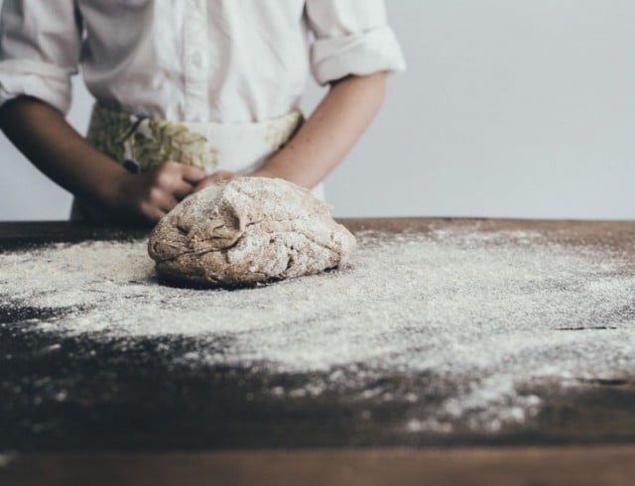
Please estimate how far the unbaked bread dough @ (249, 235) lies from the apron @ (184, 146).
0.46m

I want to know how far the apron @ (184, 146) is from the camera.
1.78m

